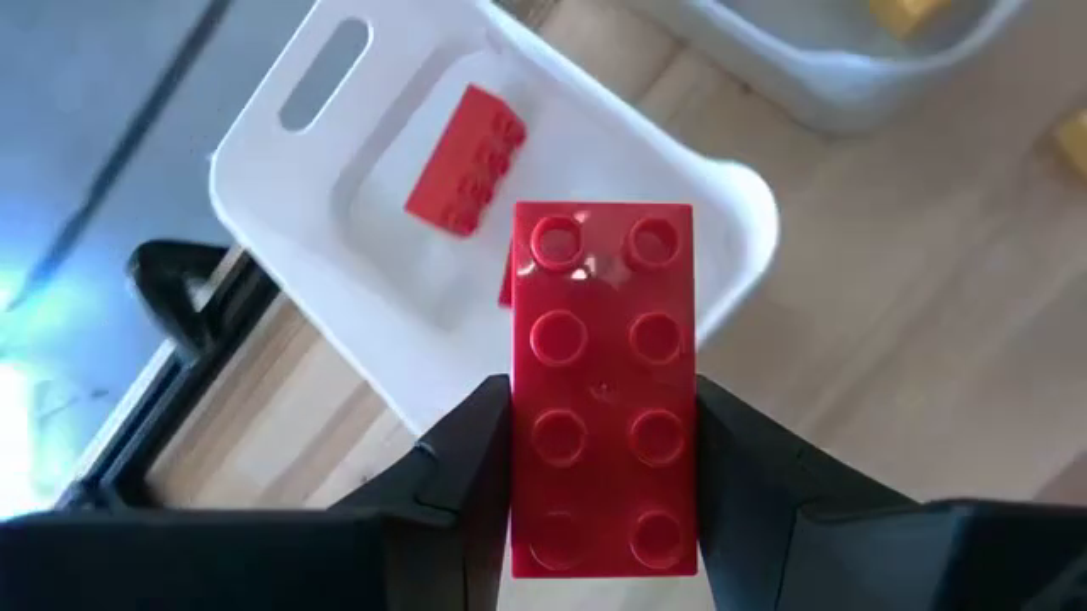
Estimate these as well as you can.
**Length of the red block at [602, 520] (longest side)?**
Probably 0.060 m.

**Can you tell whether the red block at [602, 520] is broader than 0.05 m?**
No.

